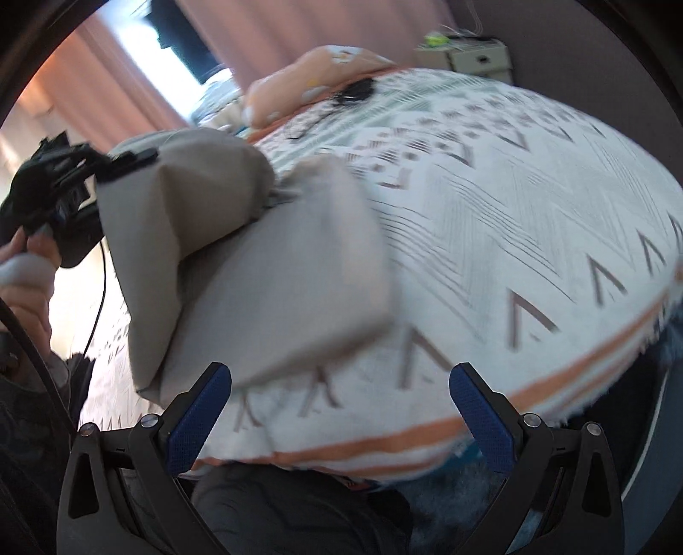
Input: Give the range difference of the point at 226,87 relative to the point at 256,76. I need it in meters. No need to be exact.
Output: 0.3 m
Input: I want to know how far the point at 207,103 is from the camera. I need it in meters. No need to be exact.
Output: 1.5 m
Input: Can you tell how far the point at 165,103 is from the camera? I need it in meters. No need to be exact.
Output: 1.1 m
Input: Give me the direct distance from the point at 165,103 to the point at 207,103. I need it in meters. No need to be exact.
Output: 0.5 m
Input: What's the depth to the point at 150,107? I need it in meters. No need to be exact.
Output: 1.1 m
